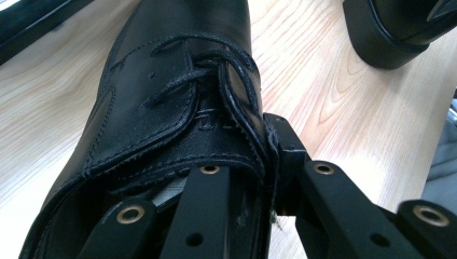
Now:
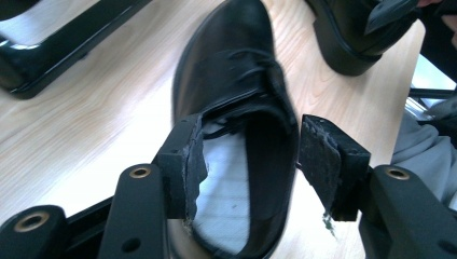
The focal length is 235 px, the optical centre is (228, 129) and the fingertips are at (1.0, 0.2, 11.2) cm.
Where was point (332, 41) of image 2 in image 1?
[367, 24]
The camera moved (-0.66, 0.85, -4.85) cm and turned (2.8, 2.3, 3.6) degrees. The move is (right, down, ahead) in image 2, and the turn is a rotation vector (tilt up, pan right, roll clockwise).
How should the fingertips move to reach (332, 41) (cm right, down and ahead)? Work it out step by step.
In image 1: (367, 24)
Lens distortion: small
Without the rotation = (367, 24) rotated by (-2.8, -2.3, -3.6) degrees = (346, 32)
Disparity in x = 346 - 332 = 14 px
Pixels from centre = 346 - 228 = 118 px
Depth = (focal length * move right - pixels from centre * move ahead) / disparity = (235 * (-0.66) - 118 * (-4.85)) / 14 = (-155.1 - (-572.3)) / 14 = 417.2 / 14 = 29.8 cm
Right of the camera ≈ 13.3 cm
Down from the camera ≈ -11.3 cm
Offset = (right, down, depth) - fingertips = (13.3, -11.3, 29.8) - (1.0, 0.2, 11.2) = (12.3, -11.5, 18.6) cm
Between the fingers? no
